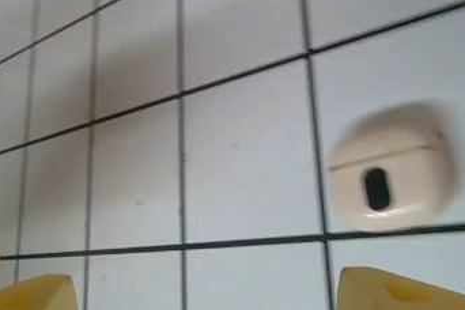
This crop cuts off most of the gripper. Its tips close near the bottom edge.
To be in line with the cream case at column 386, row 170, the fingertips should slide 3.2 inches to the right.
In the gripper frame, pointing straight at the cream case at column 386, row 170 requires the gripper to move down.
